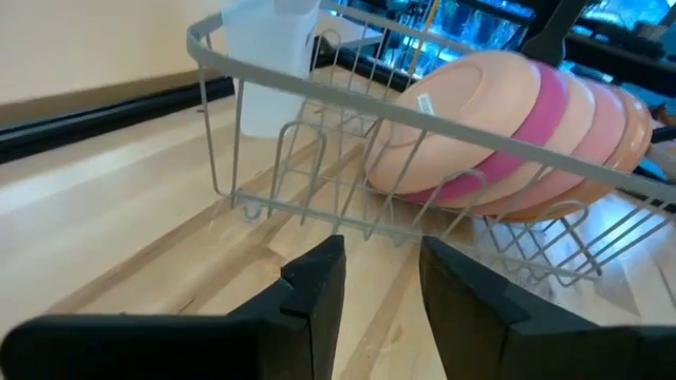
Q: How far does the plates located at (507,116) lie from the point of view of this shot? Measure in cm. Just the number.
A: 25.3
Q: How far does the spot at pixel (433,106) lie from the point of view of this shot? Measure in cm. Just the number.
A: 31.7
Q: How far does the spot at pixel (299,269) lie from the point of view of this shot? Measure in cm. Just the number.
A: 8.0
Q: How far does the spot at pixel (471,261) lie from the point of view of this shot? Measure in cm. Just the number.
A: 8.5
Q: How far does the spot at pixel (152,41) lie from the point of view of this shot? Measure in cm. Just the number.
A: 55.2
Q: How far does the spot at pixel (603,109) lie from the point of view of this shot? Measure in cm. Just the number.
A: 25.5
